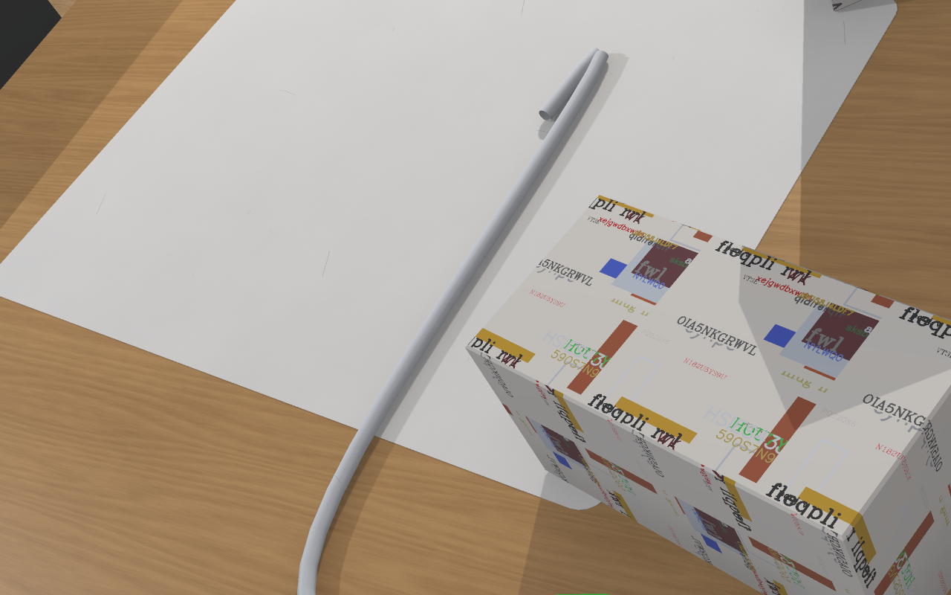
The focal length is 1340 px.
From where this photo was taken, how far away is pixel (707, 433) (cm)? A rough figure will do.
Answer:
Approximately 34 cm
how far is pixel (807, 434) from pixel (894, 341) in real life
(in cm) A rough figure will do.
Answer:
Approximately 3 cm
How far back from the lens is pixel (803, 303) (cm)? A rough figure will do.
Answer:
Approximately 36 cm
